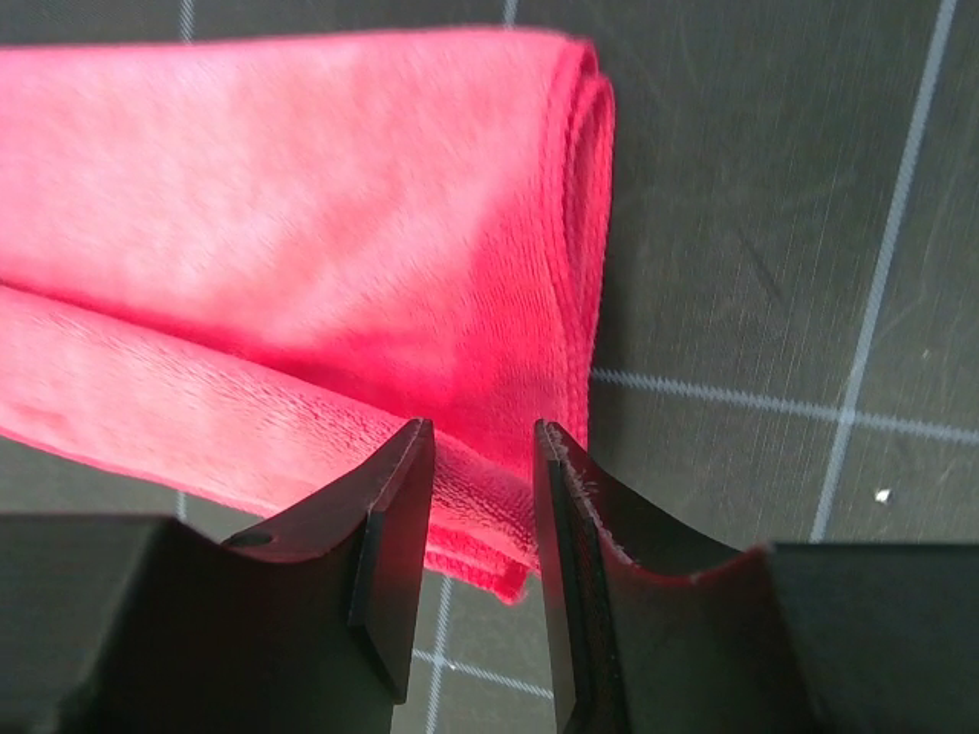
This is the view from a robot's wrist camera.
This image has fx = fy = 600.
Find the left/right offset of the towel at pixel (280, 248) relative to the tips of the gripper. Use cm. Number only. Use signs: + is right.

-6.0

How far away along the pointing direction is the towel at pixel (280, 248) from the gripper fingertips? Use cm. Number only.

5.9

